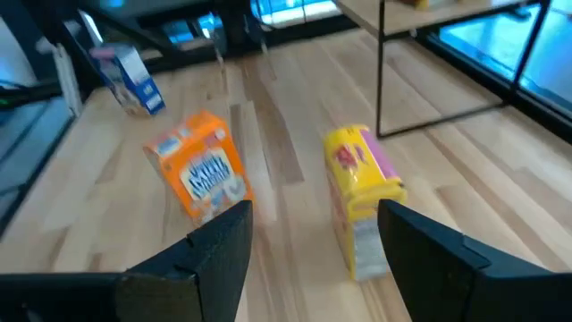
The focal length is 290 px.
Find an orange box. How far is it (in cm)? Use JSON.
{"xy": [202, 173], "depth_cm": 28.4}
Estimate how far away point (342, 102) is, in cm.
49.1
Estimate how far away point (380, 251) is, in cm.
23.7
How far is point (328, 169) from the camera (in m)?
0.236
